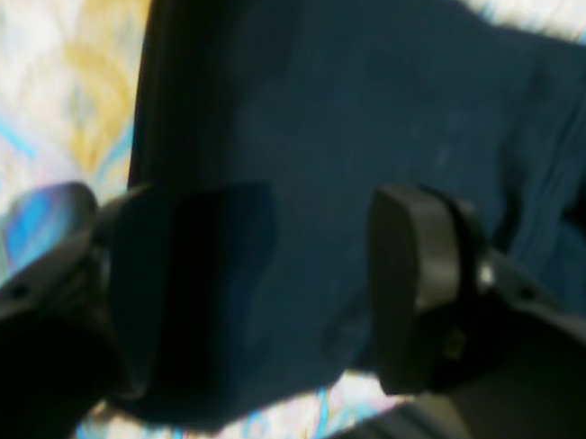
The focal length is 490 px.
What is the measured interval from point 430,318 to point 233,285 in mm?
109

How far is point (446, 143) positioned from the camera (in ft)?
0.748

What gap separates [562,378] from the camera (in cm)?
6.8

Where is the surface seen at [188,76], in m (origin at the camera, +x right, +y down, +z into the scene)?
(-0.034, -0.046, 0.162)

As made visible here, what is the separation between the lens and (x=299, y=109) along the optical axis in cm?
18.1

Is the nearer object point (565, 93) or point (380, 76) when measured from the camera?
point (380, 76)

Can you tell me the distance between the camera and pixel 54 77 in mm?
160

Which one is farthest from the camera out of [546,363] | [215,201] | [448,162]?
[448,162]

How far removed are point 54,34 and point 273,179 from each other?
85 mm

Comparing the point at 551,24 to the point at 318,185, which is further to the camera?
the point at 551,24

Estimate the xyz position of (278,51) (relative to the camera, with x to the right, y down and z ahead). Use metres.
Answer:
(-0.005, -0.057, 0.172)

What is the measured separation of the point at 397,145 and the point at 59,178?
133 mm

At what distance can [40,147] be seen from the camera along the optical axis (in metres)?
0.161

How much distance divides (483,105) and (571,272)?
0.489ft

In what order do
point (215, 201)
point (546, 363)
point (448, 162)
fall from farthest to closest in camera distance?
point (448, 162) > point (215, 201) > point (546, 363)

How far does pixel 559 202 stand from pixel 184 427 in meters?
0.237

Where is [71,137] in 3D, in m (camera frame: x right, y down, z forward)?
(-0.075, -0.028, 0.166)

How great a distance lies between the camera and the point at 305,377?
8.44 inches

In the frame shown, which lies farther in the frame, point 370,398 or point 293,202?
point 370,398

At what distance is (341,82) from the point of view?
0.188 meters

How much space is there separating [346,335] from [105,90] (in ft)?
0.451

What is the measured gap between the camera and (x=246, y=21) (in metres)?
0.164

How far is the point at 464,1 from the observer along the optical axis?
0.226 meters
